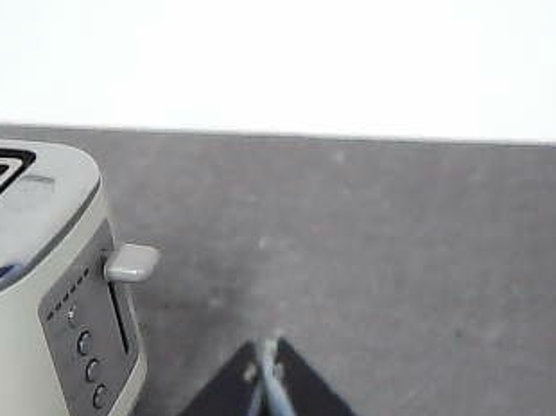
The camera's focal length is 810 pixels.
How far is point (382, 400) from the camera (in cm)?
53.0
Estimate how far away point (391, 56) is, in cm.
79.3
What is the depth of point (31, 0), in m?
0.867
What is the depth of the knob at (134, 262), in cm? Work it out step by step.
Real size ≈ 2.8 cm
Endpoints: (106, 262), (156, 262)
Size in the image = 156 − 106 = 50 px
Depth = focal length × real size ÷ size in the image = 810 × 2.8 ÷ 50 = 45.4 cm
